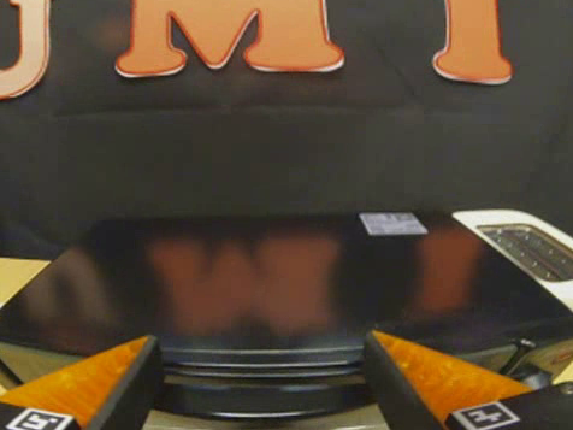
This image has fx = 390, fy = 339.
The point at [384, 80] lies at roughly 0.595 m from the camera.
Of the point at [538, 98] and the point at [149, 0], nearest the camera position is the point at [149, 0].
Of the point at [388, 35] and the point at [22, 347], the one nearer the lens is the point at [22, 347].
